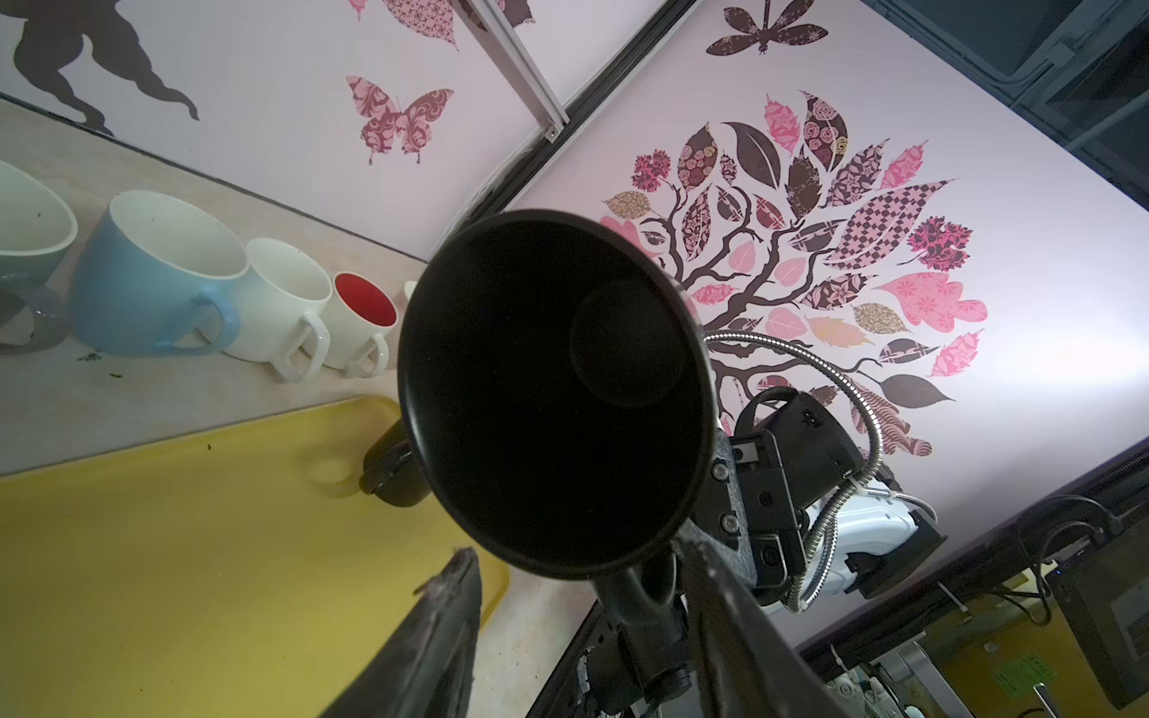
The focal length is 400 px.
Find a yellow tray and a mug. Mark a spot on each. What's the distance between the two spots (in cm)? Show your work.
Yellow tray: at (209, 579), depth: about 27.1 cm
Mug: at (161, 267), depth: about 28.0 cm
Offset in the image plane: about 20.3 cm
Depth offset = 28.0 - 27.1 = 0.9 cm
Straight-line distance = sqrt(offset in the image plane^2 + depth offset^2) = sqrt(20.3^2 + 0.9^2) = 20.3 cm
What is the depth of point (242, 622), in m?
0.270
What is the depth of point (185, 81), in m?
0.481
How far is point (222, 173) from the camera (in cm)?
56.6
